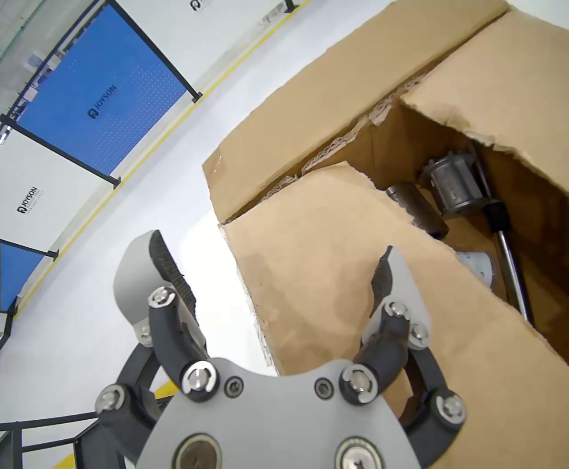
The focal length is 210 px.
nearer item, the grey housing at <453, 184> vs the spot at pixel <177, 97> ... grey housing at <453, 184>
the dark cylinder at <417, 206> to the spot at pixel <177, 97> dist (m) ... 2.84
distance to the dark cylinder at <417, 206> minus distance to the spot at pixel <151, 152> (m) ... -2.12
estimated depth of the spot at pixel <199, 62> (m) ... 2.16
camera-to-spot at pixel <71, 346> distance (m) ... 1.70
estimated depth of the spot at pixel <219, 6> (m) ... 1.93
